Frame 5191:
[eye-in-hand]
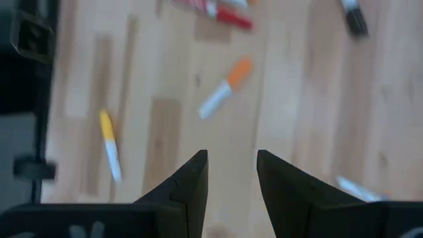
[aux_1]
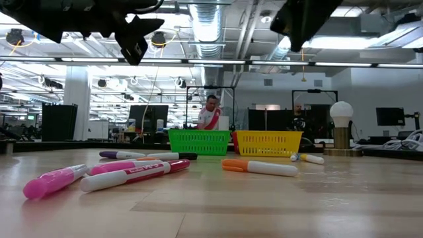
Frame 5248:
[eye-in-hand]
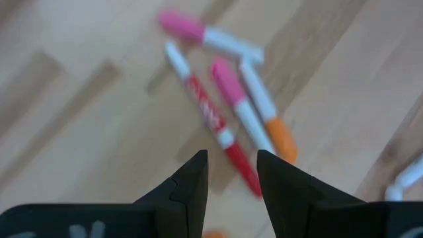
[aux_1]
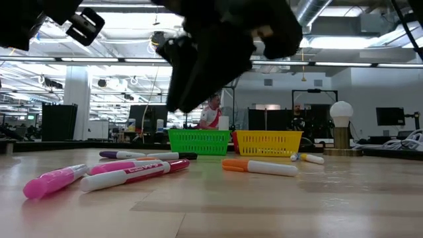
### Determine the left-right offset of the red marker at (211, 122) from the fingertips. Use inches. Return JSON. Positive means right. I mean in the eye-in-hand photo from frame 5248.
{"right_in": -0.4}

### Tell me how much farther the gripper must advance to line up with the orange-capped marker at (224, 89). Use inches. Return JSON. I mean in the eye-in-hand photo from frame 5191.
{"result_in": 6.3}

